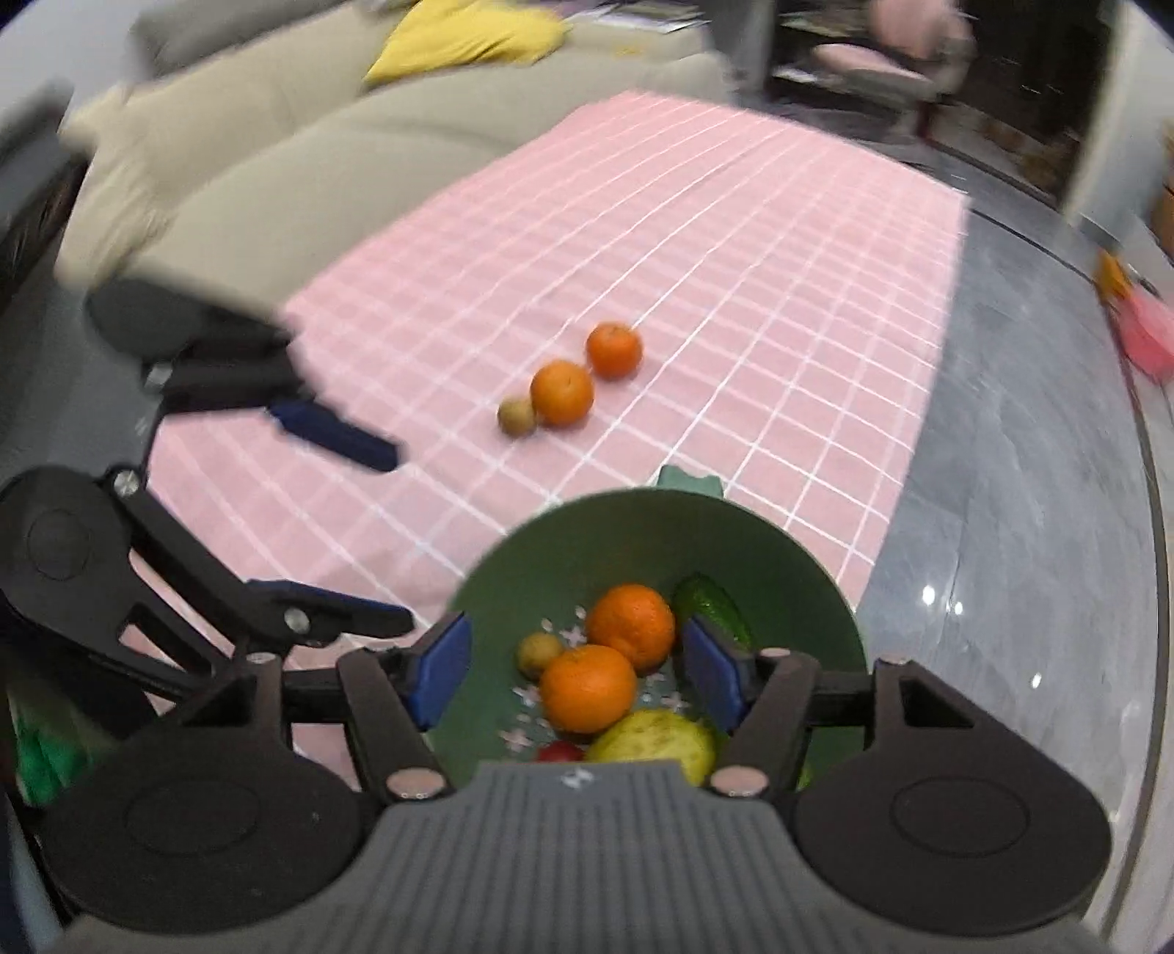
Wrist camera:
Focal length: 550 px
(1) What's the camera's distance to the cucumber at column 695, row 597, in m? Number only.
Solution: 0.276
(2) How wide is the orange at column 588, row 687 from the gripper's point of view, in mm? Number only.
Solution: 46
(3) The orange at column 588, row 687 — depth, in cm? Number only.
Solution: 24.5
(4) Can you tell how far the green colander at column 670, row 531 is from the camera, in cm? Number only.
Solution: 28.1
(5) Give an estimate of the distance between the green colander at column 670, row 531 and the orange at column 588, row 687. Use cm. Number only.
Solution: 9.0
